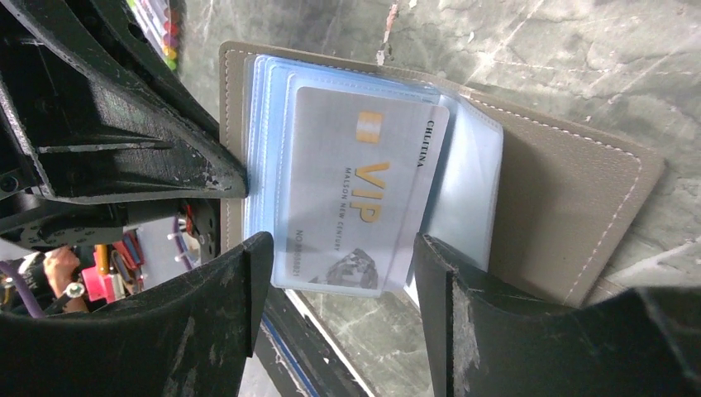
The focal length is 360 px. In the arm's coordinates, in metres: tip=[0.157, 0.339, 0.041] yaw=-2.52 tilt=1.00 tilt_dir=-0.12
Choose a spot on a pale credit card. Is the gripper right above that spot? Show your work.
Pale credit card: at (359, 136)
Where the gripper would land: (343, 241)
Offset right in the image ≈ 0.017 m
Offset up in the image ≈ 0.044 m
Image right, in the arm's axes = (cos(yaw), sin(yaw)) = (cos(-2.52), sin(-2.52)) = (-0.813, -0.582)
Image up, in the arm's axes = (-sin(yaw), cos(yaw)) = (0.582, -0.813)
Move = offset right × image right + offset up × image up = 0.017 × (-0.813, -0.582) + 0.044 × (0.582, -0.813) = (0.012, -0.046) m
New position = tip + move = (0.157, 0.339) + (0.012, -0.046) = (0.169, 0.293) m
Length of the move = √(0.012² + (-0.046)²) = 0.048 m
Lined up (within 0.02 m)? 0.048 ≥ 0.02, so no
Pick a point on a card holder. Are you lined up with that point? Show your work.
Card holder: at (580, 175)
Where the gripper would land: (343, 241)
Offset right in the image ≈ 0.073 m
Offset up in the image ≈ 0.035 m
Image right, in the arm's axes = (cos(yaw), sin(yaw)) = (cos(-2.52), sin(-2.52)) = (-0.813, -0.582)
Image up, in the arm's axes = (-sin(yaw), cos(yaw)) = (0.582, -0.813)
Move = offset right × image right + offset up × image up = 0.073 × (-0.813, -0.582) + 0.035 × (0.582, -0.813) = (-0.039, -0.071) m
New position = tip + move = (0.157, 0.339) + (-0.039, -0.071) = (0.118, 0.268) m
Length of the move = √((-0.039)² + (-0.071)²) = 0.081 m
Lined up (within 0.02 m)? 0.081 ≥ 0.02, so no
